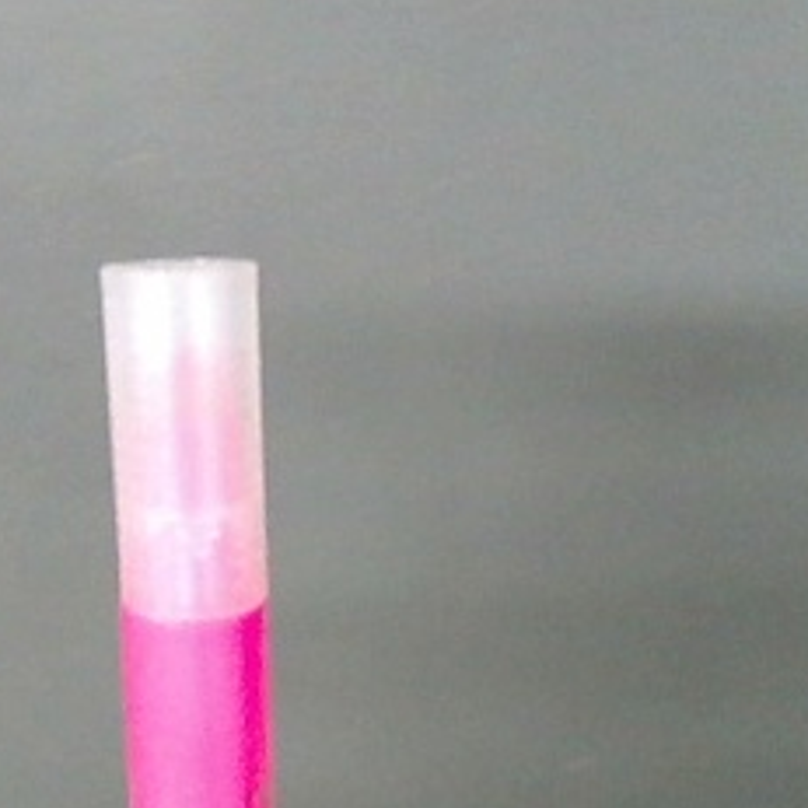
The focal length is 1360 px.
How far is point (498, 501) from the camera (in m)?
0.407
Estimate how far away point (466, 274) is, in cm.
38.6
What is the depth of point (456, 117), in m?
0.373
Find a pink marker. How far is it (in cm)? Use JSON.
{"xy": [183, 316], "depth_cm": 13.5}
